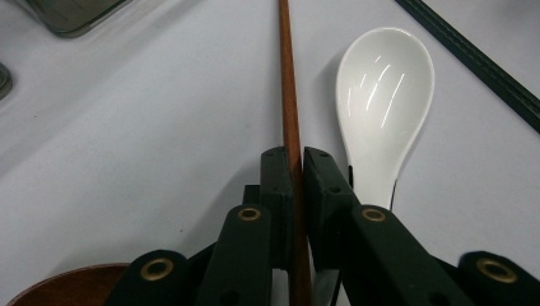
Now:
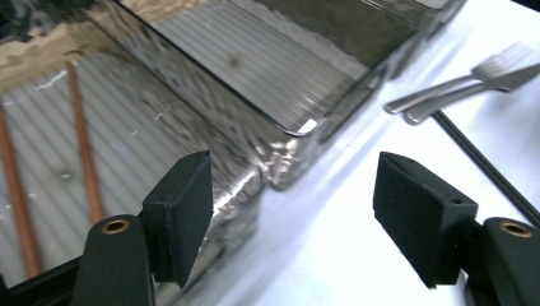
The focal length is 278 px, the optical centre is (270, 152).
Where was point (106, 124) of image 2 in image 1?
out of view
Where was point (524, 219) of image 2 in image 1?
[446, 52]
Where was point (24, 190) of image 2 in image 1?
out of view
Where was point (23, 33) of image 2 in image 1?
out of view
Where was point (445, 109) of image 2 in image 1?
out of view
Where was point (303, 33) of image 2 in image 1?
out of view
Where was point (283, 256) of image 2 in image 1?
[51, 125]
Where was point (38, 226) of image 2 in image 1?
out of view
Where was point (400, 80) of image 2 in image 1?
out of view
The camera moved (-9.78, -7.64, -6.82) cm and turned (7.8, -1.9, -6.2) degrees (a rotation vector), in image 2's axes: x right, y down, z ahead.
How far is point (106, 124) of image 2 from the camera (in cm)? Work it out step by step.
Match in image 1: out of view, so can't triangulate
Depth: about 23.0 cm
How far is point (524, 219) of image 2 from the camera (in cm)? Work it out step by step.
Match in image 1: (446, 52)
Lens distortion: small
With the camera's turn undone = (446, 52) rotated by (-7.8, 1.9, 6.2) degrees = (461, 111)
Shift in y = 111 - 219 = -108 px
Pixels from centre = 111 - 152 = -41 px
Depth = (focal length * move down - pixels from centre * move ahead) / shift = (278 * (-7.64) - (-41) * (-6.82)) / (-108) = (-2123.92 - 279.62) / (-108) = -2403.54 / (-108) = 22.3 cm
